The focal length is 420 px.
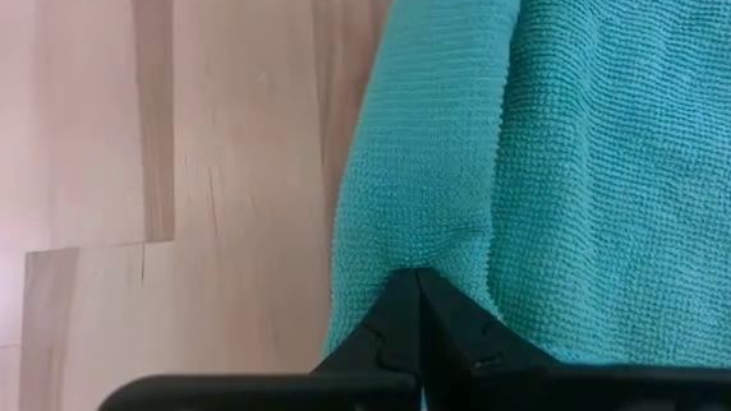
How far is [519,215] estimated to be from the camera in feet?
0.333

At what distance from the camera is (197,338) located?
104 mm

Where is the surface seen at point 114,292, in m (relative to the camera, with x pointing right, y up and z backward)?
(-0.065, -0.023, -0.106)

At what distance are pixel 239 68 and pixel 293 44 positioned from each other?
0.053ft

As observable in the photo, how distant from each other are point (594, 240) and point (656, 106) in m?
0.040

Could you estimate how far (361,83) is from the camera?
0.372 feet

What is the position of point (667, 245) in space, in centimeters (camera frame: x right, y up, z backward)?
(7.7, -1.0, -10.3)

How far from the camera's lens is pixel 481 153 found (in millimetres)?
96

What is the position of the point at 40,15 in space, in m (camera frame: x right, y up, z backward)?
(-0.090, 0.053, -0.116)

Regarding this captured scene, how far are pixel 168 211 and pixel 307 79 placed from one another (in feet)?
0.167

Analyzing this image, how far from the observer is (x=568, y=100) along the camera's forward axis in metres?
0.103

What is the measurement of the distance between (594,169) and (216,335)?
0.105 metres

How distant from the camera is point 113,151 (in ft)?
0.363

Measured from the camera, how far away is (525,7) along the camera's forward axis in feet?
0.356

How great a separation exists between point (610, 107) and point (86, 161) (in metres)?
0.139

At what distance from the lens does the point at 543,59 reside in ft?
0.340

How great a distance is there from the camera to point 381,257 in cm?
9.5

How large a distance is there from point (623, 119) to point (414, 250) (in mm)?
66
